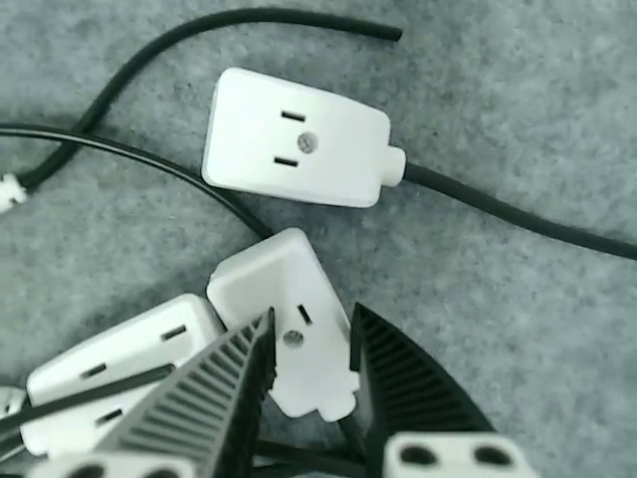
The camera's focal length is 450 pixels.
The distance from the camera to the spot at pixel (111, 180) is 12.3 centimetres.
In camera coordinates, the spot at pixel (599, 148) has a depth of 15.8 centimetres.
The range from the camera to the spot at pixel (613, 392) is 17.1 centimetres.
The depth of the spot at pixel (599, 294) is 16.4 centimetres.
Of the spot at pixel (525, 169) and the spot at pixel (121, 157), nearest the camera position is the spot at pixel (121, 157).
